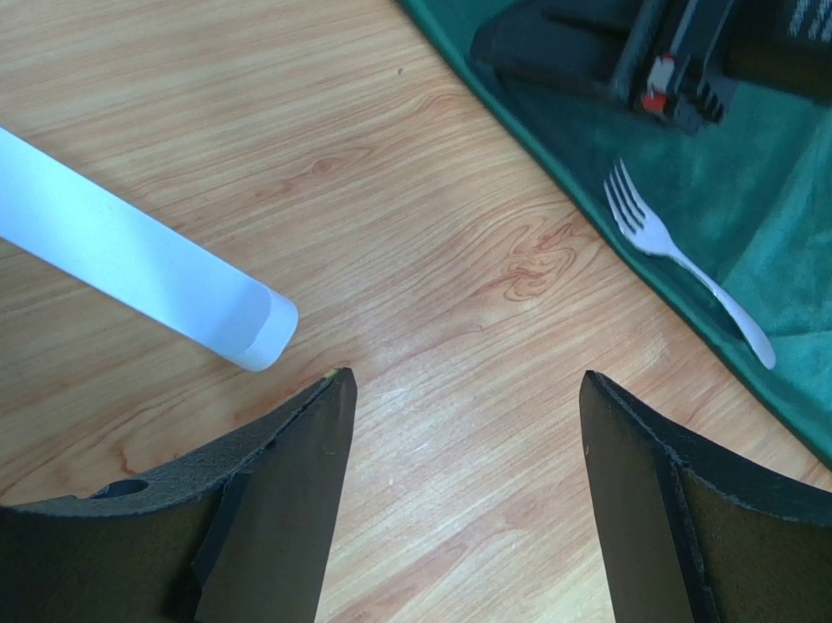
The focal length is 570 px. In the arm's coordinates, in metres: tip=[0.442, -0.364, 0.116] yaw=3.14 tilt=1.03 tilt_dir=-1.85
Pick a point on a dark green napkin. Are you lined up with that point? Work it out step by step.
Dark green napkin: at (784, 194)
Spot straight below the gripper: (371, 379)
Error right in the image ≈ 0.258 m
Error up in the image ≈ 0.115 m
Image right, in the arm's axes = (cos(yaw), sin(yaw)) = (cos(3.14), sin(3.14)) = (-1.000, 0.002)
Image up, in the arm's axes = (-sin(yaw), cos(yaw)) = (-0.002, -1.000)
Move = error right × image right + error up × image up = 0.258 × (-1.000, 0.002) + 0.115 × (-0.002, -1.000) = (-0.258, -0.114) m
New position = tip + move = (0.442, -0.364) + (-0.258, -0.114) = (0.184, -0.478) m
Length of the move = √((-0.258)² + (-0.114)²) = 0.282 m
Lined up (within 0.02 m)? 0.282 ≥ 0.02, so no
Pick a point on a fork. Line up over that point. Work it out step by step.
Fork: at (637, 220)
Spot straight below the gripper: (371, 379)
Error right in the image ≈ 0.140 m
Error up in the image ≈ 0.084 m
Image right, in the arm's axes = (cos(yaw), sin(yaw)) = (cos(3.14), sin(3.14)) = (-1.000, 0.002)
Image up, in the arm's axes = (-sin(yaw), cos(yaw)) = (-0.002, -1.000)
Move = error right × image right + error up × image up = 0.140 × (-1.000, 0.002) + 0.084 × (-0.002, -1.000) = (-0.140, -0.084) m
New position = tip + move = (0.442, -0.364) + (-0.140, -0.084) = (0.302, -0.448) m
Length of the move = √((-0.140)² + (-0.084)²) = 0.163 m
Already lined up (within 0.02 m)? 0.163 ≥ 0.02, so no
